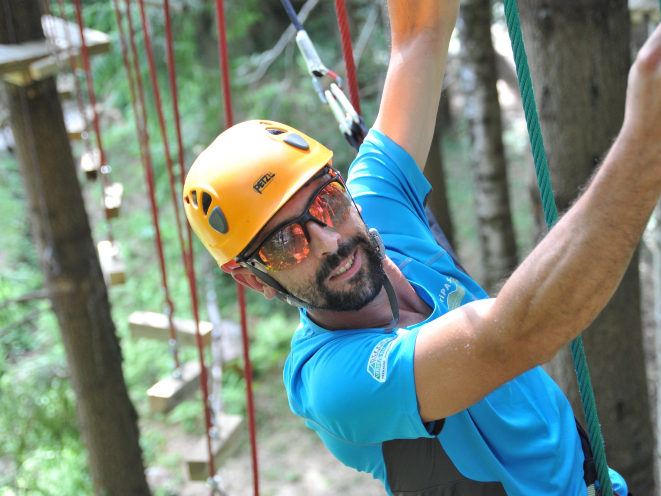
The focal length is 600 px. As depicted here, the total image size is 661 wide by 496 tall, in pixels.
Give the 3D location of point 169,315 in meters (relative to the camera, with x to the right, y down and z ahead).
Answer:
(-0.92, 0.39, 3.46)

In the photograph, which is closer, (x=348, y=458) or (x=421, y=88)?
(x=348, y=458)

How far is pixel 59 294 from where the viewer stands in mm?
4311

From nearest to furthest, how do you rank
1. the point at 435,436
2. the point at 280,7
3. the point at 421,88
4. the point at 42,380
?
the point at 435,436, the point at 421,88, the point at 42,380, the point at 280,7

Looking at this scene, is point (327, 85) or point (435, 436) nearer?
point (435, 436)

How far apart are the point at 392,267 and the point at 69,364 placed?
3.60 m

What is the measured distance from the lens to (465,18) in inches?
187

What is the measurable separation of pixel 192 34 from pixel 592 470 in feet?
23.4

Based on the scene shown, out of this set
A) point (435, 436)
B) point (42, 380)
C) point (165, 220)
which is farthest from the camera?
point (165, 220)

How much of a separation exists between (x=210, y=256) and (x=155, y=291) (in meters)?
1.96

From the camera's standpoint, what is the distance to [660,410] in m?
3.41

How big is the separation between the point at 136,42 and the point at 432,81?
559cm

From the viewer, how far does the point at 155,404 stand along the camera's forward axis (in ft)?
11.0

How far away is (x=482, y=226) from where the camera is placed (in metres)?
5.30

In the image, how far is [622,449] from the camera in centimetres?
230

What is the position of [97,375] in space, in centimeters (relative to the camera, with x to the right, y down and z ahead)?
(-171, 93, 445)

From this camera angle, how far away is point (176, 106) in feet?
8.60

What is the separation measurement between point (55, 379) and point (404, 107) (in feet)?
14.6

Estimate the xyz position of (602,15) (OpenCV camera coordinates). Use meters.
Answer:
(0.84, -0.72, 1.84)

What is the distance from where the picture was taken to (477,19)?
4719 mm

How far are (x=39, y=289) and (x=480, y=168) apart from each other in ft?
22.5

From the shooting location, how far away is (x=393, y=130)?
188 cm

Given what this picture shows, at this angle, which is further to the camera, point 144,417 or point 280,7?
point 280,7
